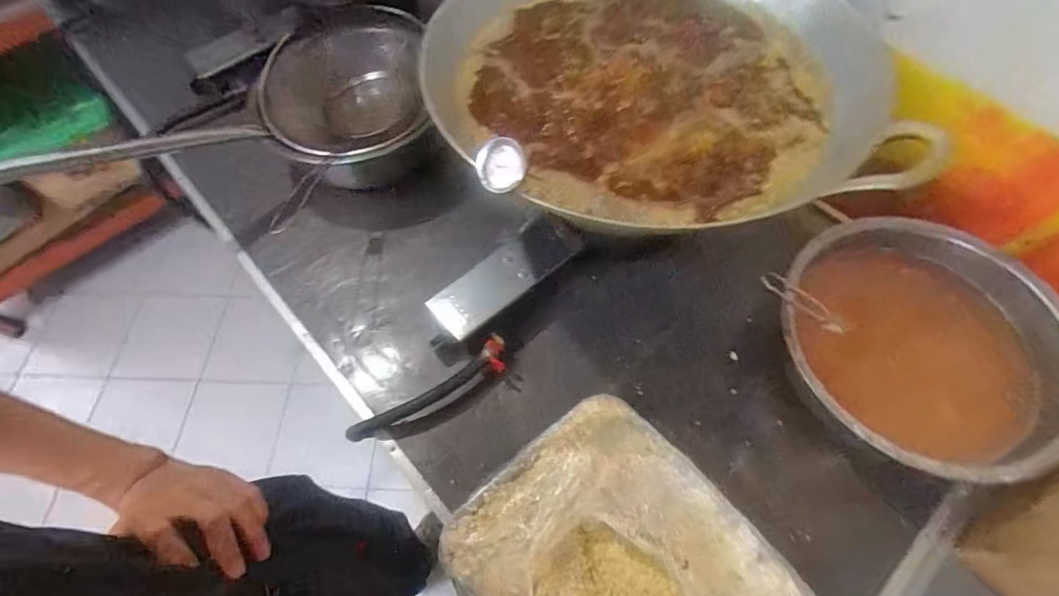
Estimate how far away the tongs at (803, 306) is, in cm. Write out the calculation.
Edge pixels: (764, 274), (845, 332)
Physical size: about 12.7 cm
Apparent size = sqrt((845 - 764)^2 + (332 - 274)^2) = 100 px
Focal length: about 500 px
Distance from the camera = focal length * physical size / apparent size = 500 * 12.7 / 100 = 63.5 cm
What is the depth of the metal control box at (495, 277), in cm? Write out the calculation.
Edge pixels: (438, 324), (569, 225)
Physical size: about 24.1 cm
Apparent size = sqrt((569 - 438)^2 + (324 - 225)^2) = 164 px
Distance from the camera = focal length * physical size / apparent size = 500 * 24.1 / 164 = 73.5 cm
